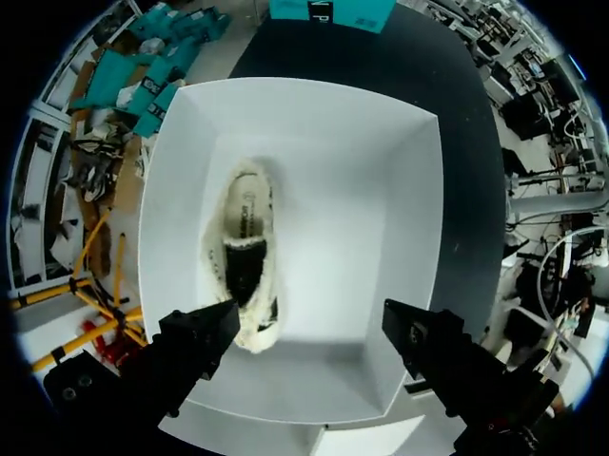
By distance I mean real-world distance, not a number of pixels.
distance the spot at (395, 285) to the spot at (307, 309): 13.8cm
depth reading for the spot at (184, 214): 23.2cm
depth reading for the spot at (395, 285): 24.1cm
the spot at (147, 235) z-depth: 15.4cm
the spot at (307, 309) z distance from camera: 29.9cm
the spot at (147, 235) / the spot at (184, 214) distance: 8.3cm
